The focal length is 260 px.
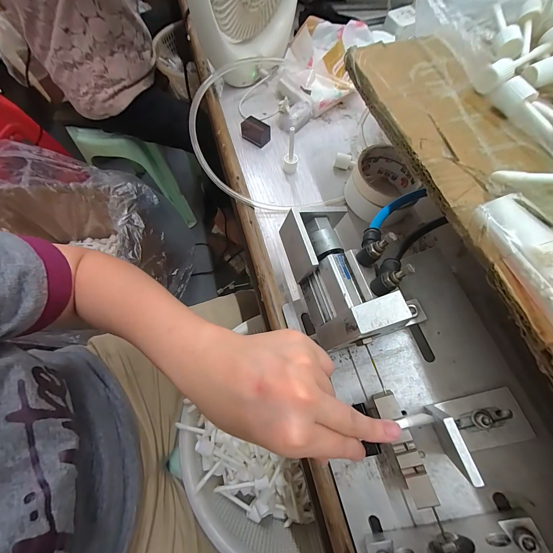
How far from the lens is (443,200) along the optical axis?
0.585 feet

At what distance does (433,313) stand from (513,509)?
0.142 metres

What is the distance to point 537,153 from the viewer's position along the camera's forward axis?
19.1 cm

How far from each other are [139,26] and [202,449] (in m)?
0.920

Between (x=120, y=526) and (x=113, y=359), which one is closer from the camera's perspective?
(x=120, y=526)

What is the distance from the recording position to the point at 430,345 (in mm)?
226

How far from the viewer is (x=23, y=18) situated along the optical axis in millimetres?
544

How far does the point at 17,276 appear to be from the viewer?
19.3 cm

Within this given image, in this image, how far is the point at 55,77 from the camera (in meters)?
0.655

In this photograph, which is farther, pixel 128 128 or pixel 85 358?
pixel 128 128

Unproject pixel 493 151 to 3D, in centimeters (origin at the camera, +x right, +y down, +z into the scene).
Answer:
(15.8, -9.0, 19.4)

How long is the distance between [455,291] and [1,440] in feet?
1.207

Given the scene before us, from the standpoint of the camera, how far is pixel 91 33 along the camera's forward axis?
0.580 m

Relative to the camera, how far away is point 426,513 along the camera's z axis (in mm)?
193

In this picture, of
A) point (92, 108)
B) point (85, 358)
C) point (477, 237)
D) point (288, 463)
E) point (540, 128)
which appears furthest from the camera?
point (92, 108)

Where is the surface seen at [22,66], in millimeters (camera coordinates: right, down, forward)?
(-923, -760, 968)

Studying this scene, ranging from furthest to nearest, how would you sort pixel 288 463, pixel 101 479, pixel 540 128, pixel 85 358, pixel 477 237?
pixel 288 463
pixel 85 358
pixel 101 479
pixel 540 128
pixel 477 237

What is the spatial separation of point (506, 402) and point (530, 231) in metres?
0.130

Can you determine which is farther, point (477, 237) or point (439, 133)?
point (439, 133)

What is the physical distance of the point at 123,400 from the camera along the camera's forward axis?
0.337m

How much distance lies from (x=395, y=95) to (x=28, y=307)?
0.343 m

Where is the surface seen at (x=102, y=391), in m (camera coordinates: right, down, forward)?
(-0.218, 0.145, 0.325)

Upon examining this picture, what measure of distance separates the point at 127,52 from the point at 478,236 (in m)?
0.849
